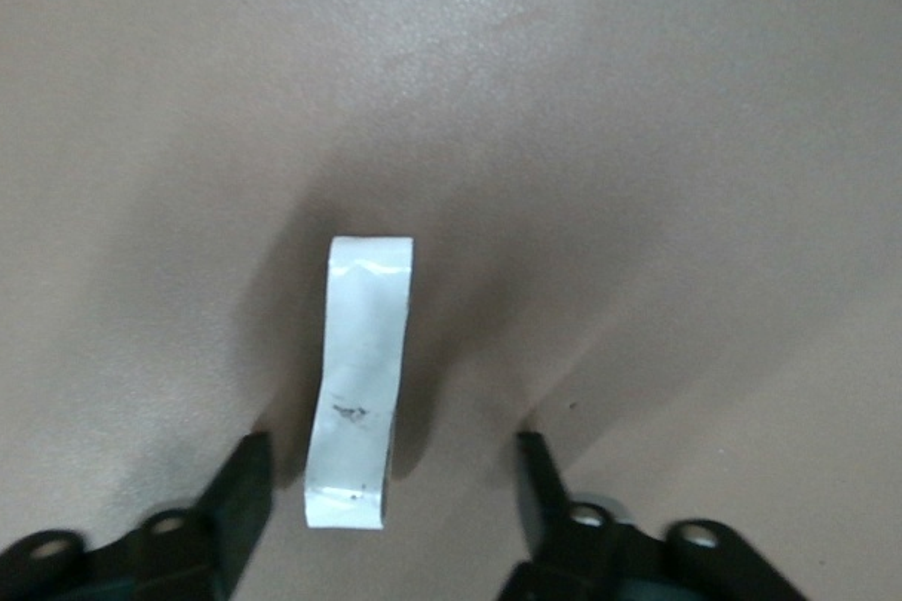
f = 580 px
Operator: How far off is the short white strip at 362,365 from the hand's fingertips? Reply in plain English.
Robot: Close to 4.6 cm.
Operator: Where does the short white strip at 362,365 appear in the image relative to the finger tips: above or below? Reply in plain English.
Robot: The short white strip at 362,365 appears above the finger tips in the image.
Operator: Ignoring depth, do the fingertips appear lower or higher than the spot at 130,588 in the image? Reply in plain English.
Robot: The fingertips are higher in the image.
